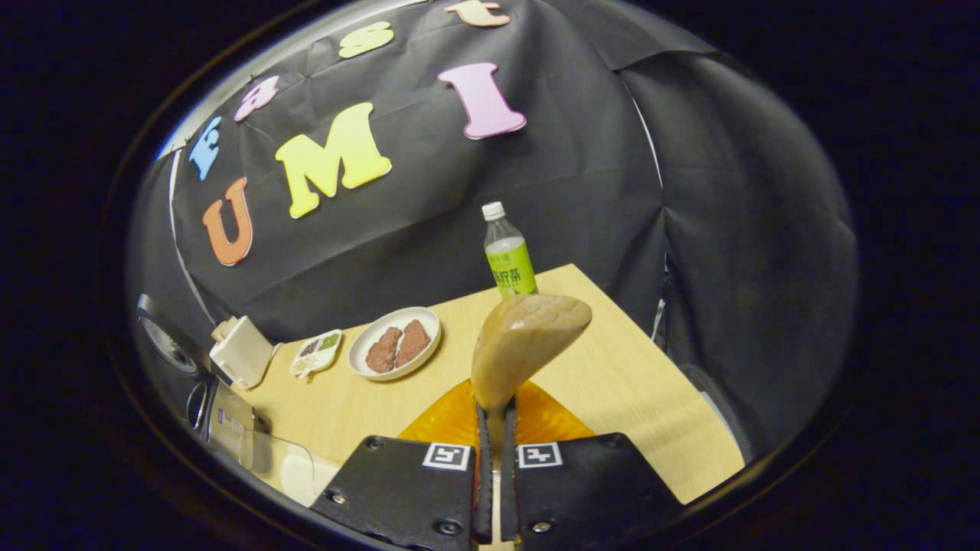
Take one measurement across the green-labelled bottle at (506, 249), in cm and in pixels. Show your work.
True span ~ 5.8 cm
Edge pixels: (486, 255), (526, 244)
Apparent span = sqrt((526 - 486)**2 + (255 - 244)**2) = 41 px
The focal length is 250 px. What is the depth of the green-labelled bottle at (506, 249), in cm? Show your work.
Depth = focal length * true span / apparent span = 250 * 5.8 / 41 = 35.4 cm
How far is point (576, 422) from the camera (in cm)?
8.5
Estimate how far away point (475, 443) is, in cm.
7.4
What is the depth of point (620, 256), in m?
0.668
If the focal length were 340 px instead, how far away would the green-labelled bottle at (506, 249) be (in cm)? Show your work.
Depth = focal length * true span / apparent span = 340 * 5.8 / 41 = 48.1 cm
